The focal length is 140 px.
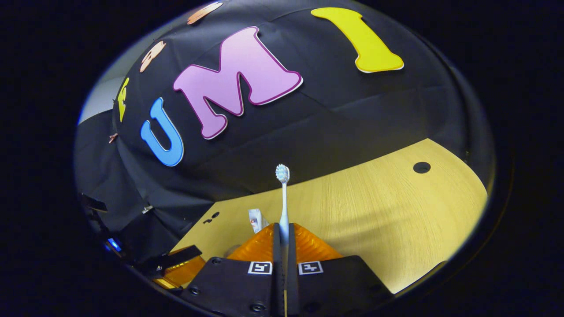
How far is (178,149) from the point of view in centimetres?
46.2

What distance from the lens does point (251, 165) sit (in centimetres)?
47.9

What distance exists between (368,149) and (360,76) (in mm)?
240

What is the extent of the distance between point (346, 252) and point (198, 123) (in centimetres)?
54.9

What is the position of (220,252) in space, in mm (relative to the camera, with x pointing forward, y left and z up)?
(329, 198, -325)

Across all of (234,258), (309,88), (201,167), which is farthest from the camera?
(201,167)

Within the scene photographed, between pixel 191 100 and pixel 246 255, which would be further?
pixel 191 100

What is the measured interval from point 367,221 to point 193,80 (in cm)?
61.4

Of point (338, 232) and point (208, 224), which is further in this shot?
point (208, 224)

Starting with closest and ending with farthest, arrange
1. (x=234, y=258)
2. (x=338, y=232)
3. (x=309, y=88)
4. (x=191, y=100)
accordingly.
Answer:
(x=234, y=258)
(x=338, y=232)
(x=309, y=88)
(x=191, y=100)

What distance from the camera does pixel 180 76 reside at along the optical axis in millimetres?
290

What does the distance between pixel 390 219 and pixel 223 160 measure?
0.525 meters

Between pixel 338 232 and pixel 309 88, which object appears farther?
pixel 309 88

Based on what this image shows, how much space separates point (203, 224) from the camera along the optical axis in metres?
0.563

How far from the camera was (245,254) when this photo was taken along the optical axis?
77mm

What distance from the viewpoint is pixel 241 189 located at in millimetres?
583

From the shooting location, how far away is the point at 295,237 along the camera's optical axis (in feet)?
0.338

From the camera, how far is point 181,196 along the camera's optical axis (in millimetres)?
663

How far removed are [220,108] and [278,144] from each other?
8.37 inches

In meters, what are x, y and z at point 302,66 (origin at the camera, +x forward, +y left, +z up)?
(0.263, -0.047, 0.259)

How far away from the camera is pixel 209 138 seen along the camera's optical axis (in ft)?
1.376

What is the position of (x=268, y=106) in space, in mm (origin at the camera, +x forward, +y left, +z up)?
(340, 36, 163)

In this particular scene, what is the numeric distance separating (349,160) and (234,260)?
42.9 cm
